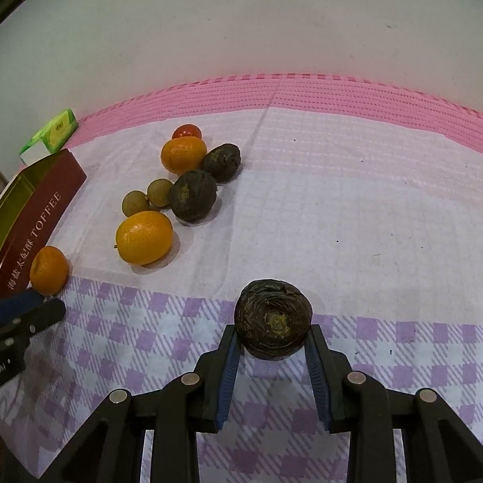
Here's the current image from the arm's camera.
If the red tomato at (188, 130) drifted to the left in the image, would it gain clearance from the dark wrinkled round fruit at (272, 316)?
yes
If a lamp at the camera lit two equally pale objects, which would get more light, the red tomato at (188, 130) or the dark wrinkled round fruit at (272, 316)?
the dark wrinkled round fruit
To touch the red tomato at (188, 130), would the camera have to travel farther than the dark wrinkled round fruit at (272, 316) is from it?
yes
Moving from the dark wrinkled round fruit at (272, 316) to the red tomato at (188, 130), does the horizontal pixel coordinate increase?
no
